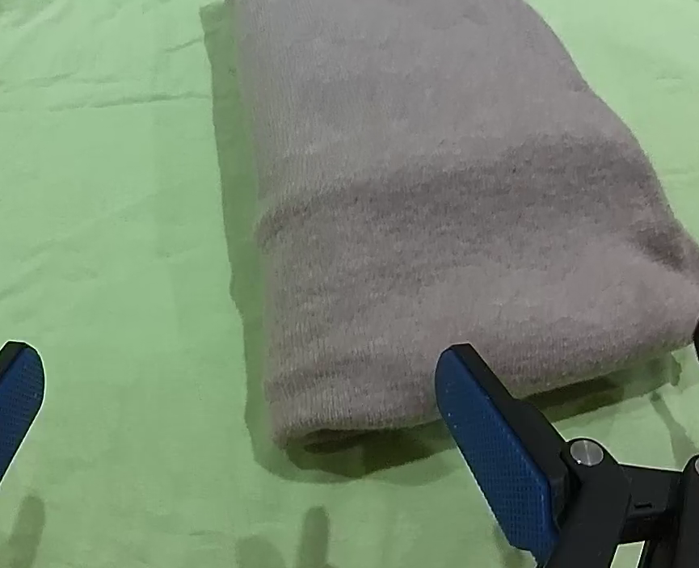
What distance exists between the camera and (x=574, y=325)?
0.19m

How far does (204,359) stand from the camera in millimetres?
208

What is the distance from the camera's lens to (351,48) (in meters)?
0.24

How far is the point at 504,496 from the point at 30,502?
0.594ft

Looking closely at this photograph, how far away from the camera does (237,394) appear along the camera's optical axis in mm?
202

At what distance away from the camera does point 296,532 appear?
0.18 m

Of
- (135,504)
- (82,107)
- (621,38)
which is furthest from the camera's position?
(621,38)

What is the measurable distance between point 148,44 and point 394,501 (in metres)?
0.33

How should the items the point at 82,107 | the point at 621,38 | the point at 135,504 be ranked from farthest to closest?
the point at 621,38 > the point at 82,107 > the point at 135,504

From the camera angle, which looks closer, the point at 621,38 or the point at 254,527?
the point at 254,527

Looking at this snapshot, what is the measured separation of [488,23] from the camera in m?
0.27

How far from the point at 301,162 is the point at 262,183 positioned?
0.063 feet

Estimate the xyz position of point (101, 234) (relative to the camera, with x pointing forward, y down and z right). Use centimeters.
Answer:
(23.2, -2.3, -12.6)

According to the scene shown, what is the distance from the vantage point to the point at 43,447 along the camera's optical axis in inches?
6.90

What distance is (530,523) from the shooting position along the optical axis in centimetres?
7.8

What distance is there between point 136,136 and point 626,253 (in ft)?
0.92

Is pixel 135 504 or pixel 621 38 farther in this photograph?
pixel 621 38

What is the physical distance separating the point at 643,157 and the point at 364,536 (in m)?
0.22

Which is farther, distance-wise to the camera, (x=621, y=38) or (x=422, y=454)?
(x=621, y=38)

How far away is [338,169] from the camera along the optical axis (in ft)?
0.64

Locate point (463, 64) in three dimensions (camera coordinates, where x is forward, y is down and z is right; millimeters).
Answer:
(243, -113, 65)

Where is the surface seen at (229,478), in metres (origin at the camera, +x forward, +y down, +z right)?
(0.184, 0.079, -0.044)

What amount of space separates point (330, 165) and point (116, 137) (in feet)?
0.51
